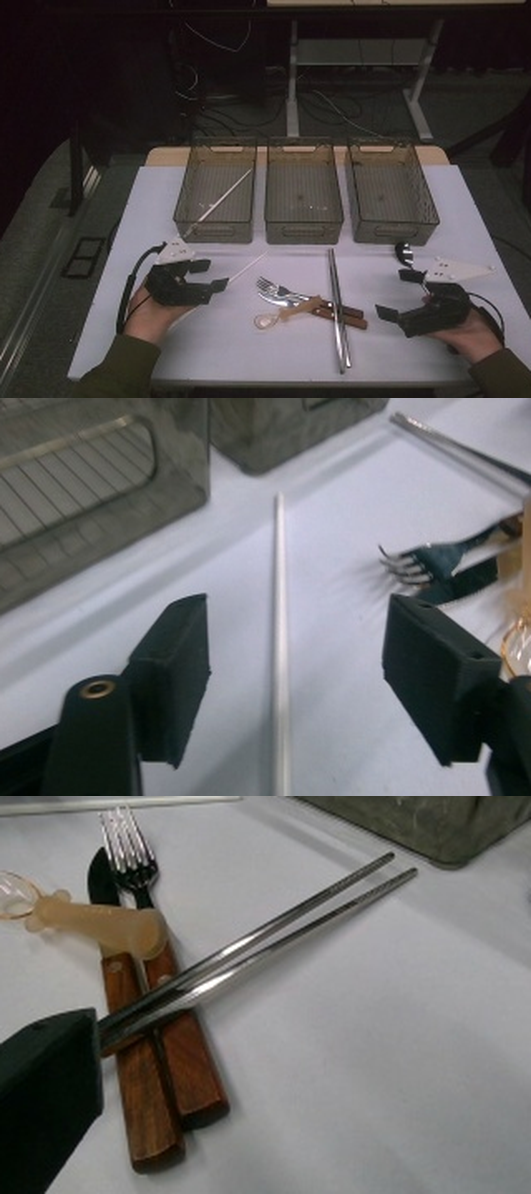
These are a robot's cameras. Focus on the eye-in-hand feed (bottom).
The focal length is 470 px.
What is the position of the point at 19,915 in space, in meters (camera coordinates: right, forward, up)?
(-0.126, 0.240, 0.041)

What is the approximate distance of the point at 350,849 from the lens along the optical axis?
23.8 centimetres

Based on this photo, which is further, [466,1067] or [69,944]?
[69,944]

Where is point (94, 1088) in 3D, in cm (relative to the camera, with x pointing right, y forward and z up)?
(-3.1, 8.6, -1.7)

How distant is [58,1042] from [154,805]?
0.895 ft

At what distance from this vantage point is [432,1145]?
5.25 inches

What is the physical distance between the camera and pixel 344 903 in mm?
212

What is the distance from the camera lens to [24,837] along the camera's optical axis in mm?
308

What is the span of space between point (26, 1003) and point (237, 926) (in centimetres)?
9.7

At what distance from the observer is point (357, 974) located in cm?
18.1

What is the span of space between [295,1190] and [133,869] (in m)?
0.189

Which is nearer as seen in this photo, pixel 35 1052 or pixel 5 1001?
pixel 35 1052

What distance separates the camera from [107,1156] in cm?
14.7

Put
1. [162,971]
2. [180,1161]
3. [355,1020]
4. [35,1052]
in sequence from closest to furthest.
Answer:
[35,1052]
[180,1161]
[355,1020]
[162,971]

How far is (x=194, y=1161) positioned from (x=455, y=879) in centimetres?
16.4

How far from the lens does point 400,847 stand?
231 millimetres

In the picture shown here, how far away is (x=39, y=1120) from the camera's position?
2.78 inches

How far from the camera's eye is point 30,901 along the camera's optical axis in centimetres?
24.2

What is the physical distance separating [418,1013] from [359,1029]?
0.022 meters

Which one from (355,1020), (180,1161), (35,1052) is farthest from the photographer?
(355,1020)

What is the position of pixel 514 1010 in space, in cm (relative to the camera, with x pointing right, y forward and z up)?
(8.7, 15.9, -0.5)

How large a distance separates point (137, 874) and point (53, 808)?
134mm

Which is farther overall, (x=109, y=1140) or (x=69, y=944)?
(x=69, y=944)
